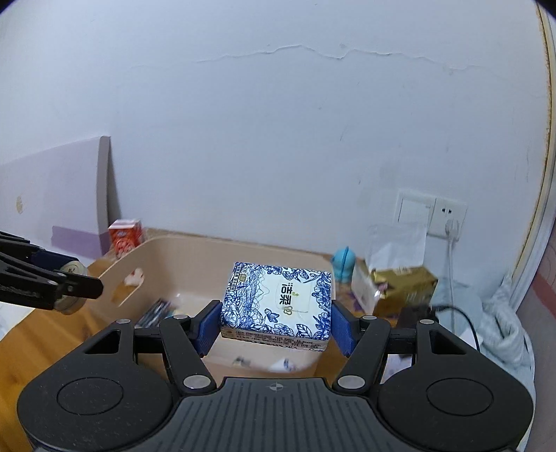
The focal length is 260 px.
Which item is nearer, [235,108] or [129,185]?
[235,108]

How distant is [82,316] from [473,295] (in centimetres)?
81.9

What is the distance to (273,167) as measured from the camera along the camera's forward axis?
550mm

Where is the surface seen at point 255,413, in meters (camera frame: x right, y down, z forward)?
(-0.005, 0.039, 0.044)

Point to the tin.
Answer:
(73, 268)

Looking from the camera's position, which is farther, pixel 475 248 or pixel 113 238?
pixel 475 248

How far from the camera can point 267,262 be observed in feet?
1.213

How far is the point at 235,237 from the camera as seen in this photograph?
0.636 meters

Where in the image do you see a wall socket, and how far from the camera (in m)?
[431, 213], 0.487 m

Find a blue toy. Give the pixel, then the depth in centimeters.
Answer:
(343, 264), 47.4 centimeters

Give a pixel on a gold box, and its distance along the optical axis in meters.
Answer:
[404,290], 0.372 meters

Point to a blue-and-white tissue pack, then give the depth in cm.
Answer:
[278, 304], 12.1 cm

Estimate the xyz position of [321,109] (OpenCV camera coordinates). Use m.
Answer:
(0.086, -0.233, 0.479)

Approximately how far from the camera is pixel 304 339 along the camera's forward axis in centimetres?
11.0

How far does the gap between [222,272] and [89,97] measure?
0.730 metres

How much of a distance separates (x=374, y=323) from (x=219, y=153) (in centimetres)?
54.6

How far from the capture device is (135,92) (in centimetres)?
55.6

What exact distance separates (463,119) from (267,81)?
409 mm

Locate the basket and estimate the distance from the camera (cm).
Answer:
(194, 258), 39.8 cm

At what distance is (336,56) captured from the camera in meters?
0.429

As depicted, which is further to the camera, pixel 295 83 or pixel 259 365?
pixel 295 83

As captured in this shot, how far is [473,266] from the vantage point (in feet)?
1.625

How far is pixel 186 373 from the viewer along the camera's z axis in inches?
2.26
